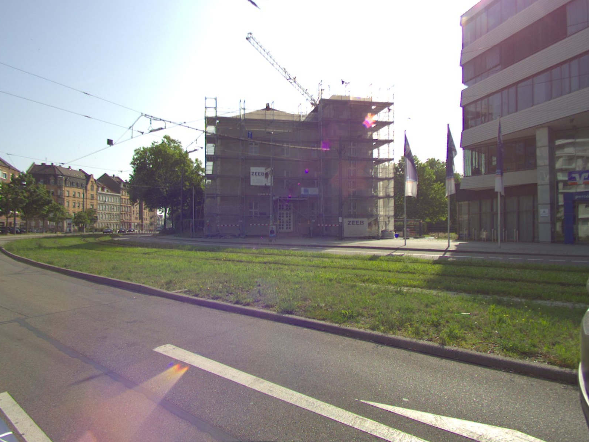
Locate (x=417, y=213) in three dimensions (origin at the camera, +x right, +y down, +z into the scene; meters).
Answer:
(21.36, -1.22, 66.29)

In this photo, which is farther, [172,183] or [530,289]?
[172,183]

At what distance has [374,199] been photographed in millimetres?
40472

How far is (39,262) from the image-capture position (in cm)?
1378

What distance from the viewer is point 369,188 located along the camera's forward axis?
42.0m

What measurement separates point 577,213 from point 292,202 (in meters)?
23.2

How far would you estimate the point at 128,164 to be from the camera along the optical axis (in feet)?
200

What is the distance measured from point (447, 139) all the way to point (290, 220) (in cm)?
2207

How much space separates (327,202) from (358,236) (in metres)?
7.87

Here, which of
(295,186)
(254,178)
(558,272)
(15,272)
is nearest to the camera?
(558,272)

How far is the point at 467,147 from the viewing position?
34.2 m

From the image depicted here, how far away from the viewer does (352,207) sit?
129 ft

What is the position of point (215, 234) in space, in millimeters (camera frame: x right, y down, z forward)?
(-8996, 1471, 40852)

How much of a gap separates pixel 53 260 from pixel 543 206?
31.4 meters

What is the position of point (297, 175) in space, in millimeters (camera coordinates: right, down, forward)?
(235, -5051, 41604)

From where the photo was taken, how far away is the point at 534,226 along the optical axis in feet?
102

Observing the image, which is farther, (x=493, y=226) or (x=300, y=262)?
(x=493, y=226)

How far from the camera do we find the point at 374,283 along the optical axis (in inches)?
350

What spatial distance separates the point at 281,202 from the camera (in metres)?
38.5

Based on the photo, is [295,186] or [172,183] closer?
[295,186]

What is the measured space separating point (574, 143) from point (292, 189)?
24426mm

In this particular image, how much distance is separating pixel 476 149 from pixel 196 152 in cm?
2541

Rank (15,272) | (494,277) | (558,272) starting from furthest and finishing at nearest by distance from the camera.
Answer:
1. (15,272)
2. (558,272)
3. (494,277)
